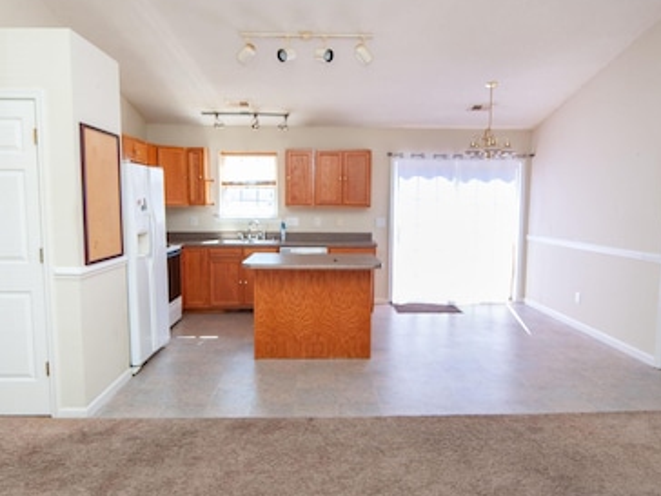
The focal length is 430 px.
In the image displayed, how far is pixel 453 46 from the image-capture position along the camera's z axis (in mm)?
4117

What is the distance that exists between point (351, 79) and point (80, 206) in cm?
312

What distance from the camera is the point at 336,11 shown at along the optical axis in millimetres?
3649

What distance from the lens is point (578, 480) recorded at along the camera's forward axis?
2294 millimetres

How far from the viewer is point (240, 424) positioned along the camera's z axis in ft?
9.44

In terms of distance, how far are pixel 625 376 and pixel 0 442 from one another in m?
4.64

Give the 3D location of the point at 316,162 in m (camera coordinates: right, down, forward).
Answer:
(-0.19, -1.20, 6.05)

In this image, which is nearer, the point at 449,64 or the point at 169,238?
the point at 449,64

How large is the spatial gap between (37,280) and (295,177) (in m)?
3.71

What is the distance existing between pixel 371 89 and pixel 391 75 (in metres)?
0.41

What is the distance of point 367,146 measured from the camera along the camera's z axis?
6295mm

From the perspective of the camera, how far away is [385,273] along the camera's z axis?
6.42 m

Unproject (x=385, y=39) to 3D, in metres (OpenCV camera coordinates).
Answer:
(0.52, -1.96, 4.03)

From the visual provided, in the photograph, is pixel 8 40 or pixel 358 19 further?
pixel 358 19

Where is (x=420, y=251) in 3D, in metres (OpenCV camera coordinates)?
(1.34, 0.05, 6.44)

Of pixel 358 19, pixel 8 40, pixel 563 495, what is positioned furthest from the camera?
pixel 358 19

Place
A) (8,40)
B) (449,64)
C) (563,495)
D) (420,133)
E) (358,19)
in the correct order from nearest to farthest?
1. (563,495)
2. (8,40)
3. (358,19)
4. (449,64)
5. (420,133)

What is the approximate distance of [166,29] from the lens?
3924 mm

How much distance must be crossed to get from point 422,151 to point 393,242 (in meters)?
1.39

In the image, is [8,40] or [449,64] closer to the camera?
[8,40]

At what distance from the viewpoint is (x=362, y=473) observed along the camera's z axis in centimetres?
235

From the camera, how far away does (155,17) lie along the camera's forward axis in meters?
3.74

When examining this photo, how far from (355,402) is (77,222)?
2.30 metres
